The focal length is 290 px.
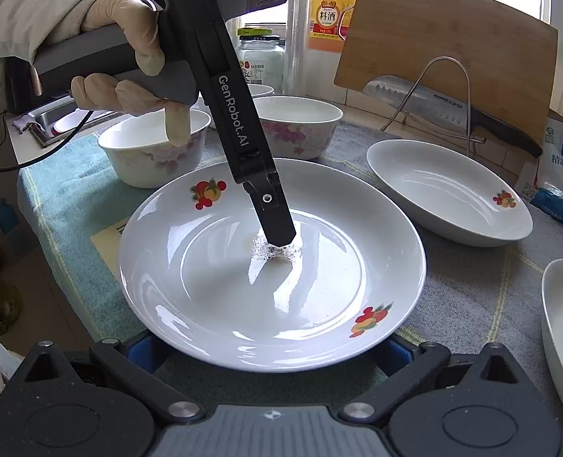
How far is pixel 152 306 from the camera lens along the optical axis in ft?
0.40

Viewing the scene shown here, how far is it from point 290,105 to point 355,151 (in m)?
0.10

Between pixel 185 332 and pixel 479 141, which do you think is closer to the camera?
pixel 185 332

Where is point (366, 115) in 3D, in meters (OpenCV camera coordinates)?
(0.161, -0.216, 0.520)

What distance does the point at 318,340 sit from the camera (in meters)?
0.13

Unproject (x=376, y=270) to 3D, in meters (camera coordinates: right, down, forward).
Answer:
(0.055, 0.023, 0.163)

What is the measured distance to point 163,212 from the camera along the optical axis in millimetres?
174

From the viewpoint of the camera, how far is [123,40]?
0.14 metres

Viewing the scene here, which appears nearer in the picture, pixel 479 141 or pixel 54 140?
pixel 479 141

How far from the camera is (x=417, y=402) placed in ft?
0.17

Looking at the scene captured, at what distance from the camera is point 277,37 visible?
1.710ft

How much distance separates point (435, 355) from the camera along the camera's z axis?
0.252 feet

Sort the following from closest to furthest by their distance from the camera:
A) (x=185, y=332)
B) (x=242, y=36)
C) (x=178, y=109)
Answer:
(x=185, y=332), (x=178, y=109), (x=242, y=36)

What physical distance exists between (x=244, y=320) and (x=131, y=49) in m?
0.17

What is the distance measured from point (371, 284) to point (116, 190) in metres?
0.25

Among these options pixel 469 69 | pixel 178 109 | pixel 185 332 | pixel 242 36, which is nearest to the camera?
pixel 185 332

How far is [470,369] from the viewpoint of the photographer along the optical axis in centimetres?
6.5

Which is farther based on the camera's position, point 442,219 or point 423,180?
point 423,180

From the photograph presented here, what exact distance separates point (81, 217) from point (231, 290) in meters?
0.18

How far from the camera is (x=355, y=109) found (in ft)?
1.78

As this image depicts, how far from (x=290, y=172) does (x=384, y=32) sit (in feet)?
1.26

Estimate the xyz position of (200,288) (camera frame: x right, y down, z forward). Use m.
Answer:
(-0.044, 0.032, 0.155)

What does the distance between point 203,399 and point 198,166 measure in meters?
0.24
